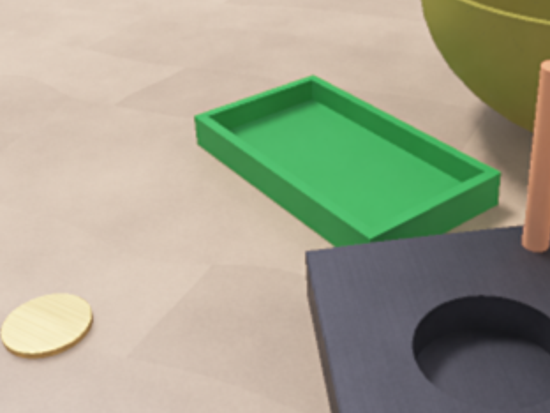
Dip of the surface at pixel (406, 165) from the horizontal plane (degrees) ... 1
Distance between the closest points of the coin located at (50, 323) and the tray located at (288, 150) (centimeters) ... 6
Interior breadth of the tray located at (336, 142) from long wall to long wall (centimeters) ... 4
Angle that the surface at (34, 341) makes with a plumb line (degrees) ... 90
